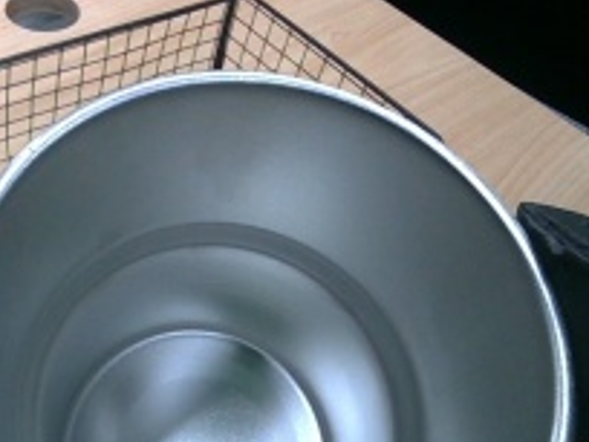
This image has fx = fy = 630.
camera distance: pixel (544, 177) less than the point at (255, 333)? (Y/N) N
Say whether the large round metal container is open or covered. open at the top
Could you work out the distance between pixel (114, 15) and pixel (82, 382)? ~380mm
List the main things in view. round metal container, black wire basket, wooden surface
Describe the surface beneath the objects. It is a light brown surface with a wood grain look.
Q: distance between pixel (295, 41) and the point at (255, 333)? ~373mm
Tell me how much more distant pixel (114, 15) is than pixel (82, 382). ~326mm
